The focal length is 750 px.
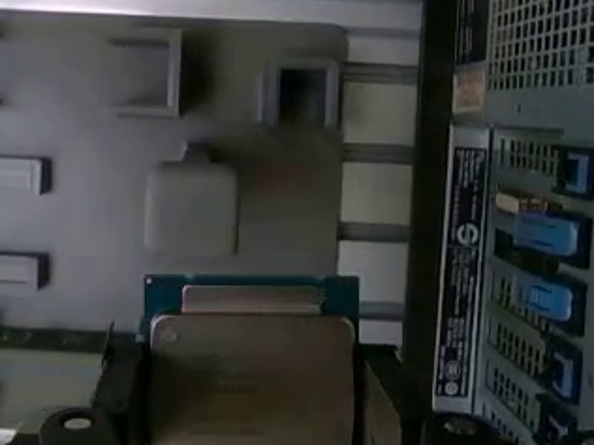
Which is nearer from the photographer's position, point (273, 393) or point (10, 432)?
point (273, 393)

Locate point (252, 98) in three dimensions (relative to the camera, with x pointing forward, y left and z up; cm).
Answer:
(35.9, 2.2, 6.0)

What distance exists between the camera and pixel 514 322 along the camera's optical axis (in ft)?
1.094

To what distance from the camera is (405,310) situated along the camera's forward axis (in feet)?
1.255

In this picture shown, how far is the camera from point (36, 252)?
0.356m

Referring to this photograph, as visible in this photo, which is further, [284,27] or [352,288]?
[284,27]

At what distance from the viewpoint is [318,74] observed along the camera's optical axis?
0.327 metres

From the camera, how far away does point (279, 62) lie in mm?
321

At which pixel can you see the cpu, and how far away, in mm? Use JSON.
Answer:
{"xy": [250, 414], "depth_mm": 161}

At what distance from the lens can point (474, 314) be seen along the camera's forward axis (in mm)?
370

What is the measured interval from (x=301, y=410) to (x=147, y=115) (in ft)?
0.634

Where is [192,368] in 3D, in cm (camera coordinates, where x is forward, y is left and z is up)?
(15.8, 2.2, -3.1)

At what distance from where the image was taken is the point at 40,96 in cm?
34.6

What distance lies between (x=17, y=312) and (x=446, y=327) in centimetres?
20.8

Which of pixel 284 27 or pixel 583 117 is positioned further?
pixel 284 27

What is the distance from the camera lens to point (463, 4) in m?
0.343

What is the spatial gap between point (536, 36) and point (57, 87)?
214mm

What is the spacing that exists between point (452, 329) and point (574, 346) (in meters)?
0.130
